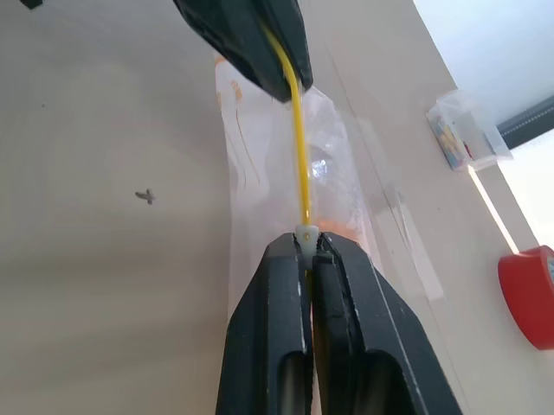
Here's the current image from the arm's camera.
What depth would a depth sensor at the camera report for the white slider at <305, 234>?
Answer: Roughly 0.089 meters
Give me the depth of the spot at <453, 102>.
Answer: Roughly 0.443 meters
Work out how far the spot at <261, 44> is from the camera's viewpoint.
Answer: Roughly 0.097 meters
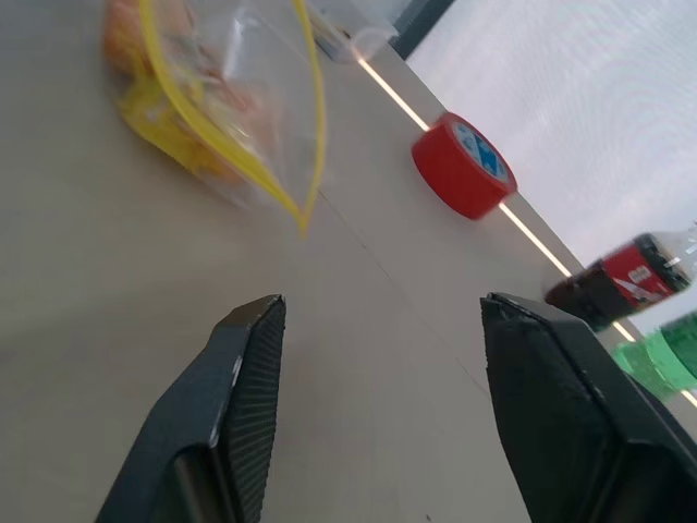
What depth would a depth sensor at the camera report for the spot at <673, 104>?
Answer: Roughly 0.637 meters
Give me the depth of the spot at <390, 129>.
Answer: Roughly 0.457 meters
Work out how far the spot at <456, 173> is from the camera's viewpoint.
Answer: Roughly 0.422 meters
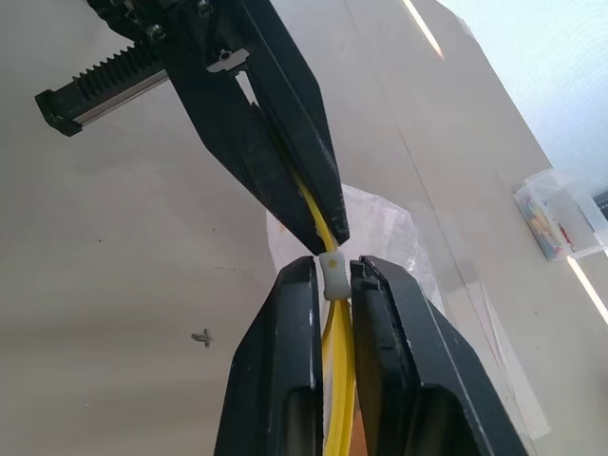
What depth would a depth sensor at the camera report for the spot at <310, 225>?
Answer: Roughly 0.101 meters
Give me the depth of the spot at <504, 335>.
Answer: Roughly 0.288 meters
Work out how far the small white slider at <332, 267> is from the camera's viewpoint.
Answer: Roughly 0.091 meters
